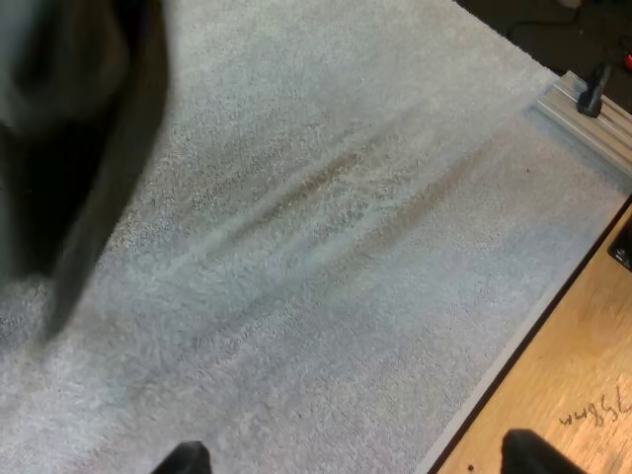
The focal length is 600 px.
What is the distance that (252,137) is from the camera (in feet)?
1.52

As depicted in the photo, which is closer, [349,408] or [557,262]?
[349,408]

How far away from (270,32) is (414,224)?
219mm

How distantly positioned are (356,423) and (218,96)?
0.27 metres

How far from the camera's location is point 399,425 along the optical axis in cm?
37.4

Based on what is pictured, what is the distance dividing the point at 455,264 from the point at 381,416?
136 millimetres

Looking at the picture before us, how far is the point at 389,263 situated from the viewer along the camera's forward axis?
0.44m

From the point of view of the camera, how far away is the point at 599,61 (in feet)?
3.50

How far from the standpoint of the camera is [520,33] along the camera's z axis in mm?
1048

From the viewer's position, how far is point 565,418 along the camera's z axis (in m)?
0.41

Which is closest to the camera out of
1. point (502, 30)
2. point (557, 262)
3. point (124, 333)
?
point (124, 333)

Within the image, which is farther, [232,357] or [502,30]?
[502,30]

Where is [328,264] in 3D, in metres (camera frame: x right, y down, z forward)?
(0.000, 0.011, 0.422)

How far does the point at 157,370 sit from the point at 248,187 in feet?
0.49

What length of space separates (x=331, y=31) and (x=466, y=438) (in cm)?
37.3

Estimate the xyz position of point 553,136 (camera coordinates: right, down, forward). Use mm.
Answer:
(205, -102, 554)

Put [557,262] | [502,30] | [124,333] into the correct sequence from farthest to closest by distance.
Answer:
1. [502,30]
2. [557,262]
3. [124,333]

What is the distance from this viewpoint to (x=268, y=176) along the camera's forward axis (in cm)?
44.8

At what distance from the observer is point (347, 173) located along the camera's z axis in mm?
470

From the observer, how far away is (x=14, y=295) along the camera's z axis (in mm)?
353

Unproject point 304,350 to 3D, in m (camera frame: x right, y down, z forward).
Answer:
(-0.015, 0.065, 0.384)

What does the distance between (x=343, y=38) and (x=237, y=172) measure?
19.3 centimetres

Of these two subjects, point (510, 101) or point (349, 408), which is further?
point (510, 101)
